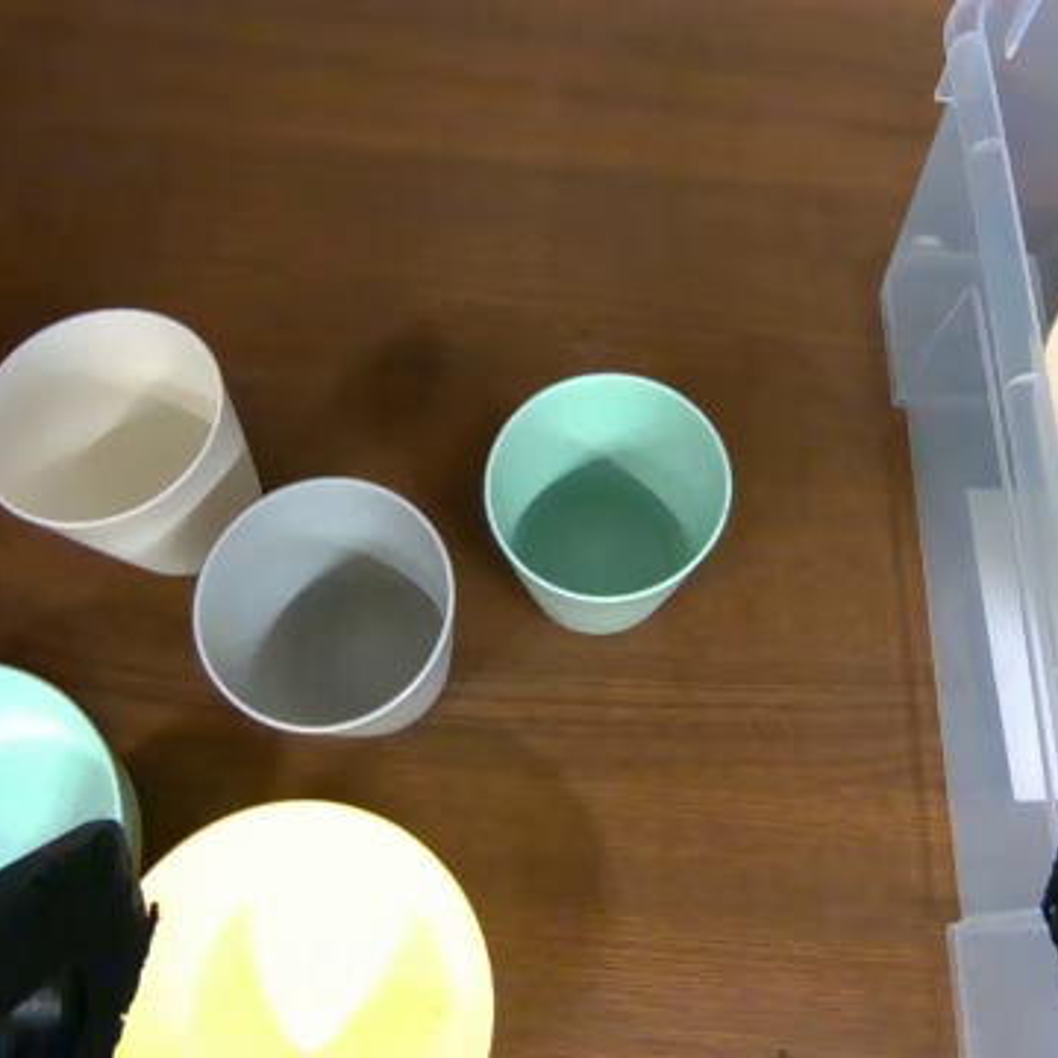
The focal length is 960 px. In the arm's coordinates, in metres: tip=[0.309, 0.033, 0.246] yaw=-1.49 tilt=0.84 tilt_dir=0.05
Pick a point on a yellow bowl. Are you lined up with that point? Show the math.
Yellow bowl: pixel (321, 953)
Going straight down, the gripper lands at: (578, 902)
Gap right in the image ≈ -0.088 m
Gap up in the image ≈ -0.018 m
Image right, in the arm's axes = (cos(yaw), sin(yaw)) = (cos(-1.49), sin(-1.49)) = (0.081, -0.997)
Image up, in the arm's axes = (-sin(yaw), cos(yaw)) = (0.997, 0.081)
Move = gap right × image right + gap up × image up = -0.088 × (0.081, -0.997) + (-0.018) × (0.997, 0.081) = (-0.025, 0.086) m
Target = tip + move = (0.309, 0.033) + (-0.025, 0.086) = (0.284, 0.119) m
Length of the move = √((-0.025)² + 0.086²) = 0.090 m
Lined up (within 0.02 m)? 0.090 ≥ 0.02, so no
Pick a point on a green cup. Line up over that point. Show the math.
Green cup: pixel (609, 459)
Going straight down, the gripper lands at: (578, 902)
Gap right in the image ≈ 0.008 m
Gap up in the image ≈ 0.154 m
Image right, in the arm's axes = (cos(yaw), sin(yaw)) = (cos(-1.49), sin(-1.49)) = (0.081, -0.997)
Image up, in the arm's axes = (-sin(yaw), cos(yaw)) = (0.997, 0.081)
Move = gap right × image right + gap up × image up = 0.008 × (0.081, -0.997) + 0.154 × (0.997, 0.081) = (0.154, 0.004) m
Target = tip + move = (0.309, 0.033) + (0.154, 0.004) = (0.463, 0.037) m
Length of the move = √(0.154² + 0.004²) = 0.154 m
Already lined up (within 0.02 m)? 0.154 ≥ 0.02, so no
